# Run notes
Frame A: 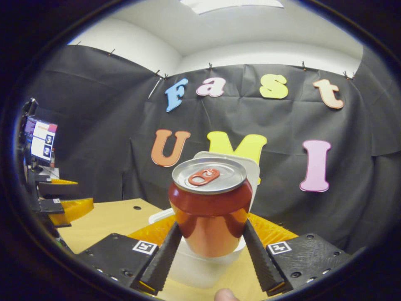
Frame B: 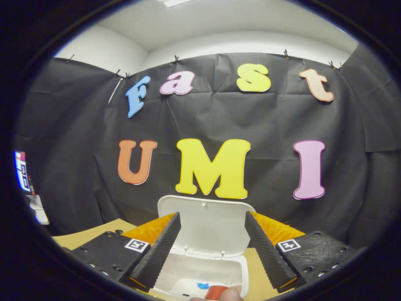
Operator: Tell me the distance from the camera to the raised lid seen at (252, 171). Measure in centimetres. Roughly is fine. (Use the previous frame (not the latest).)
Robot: 32cm
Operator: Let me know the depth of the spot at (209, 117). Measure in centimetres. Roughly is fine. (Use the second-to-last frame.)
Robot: 88cm
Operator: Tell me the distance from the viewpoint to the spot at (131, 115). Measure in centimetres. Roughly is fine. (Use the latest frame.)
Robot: 84cm
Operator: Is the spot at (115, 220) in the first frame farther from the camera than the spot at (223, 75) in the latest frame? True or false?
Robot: False
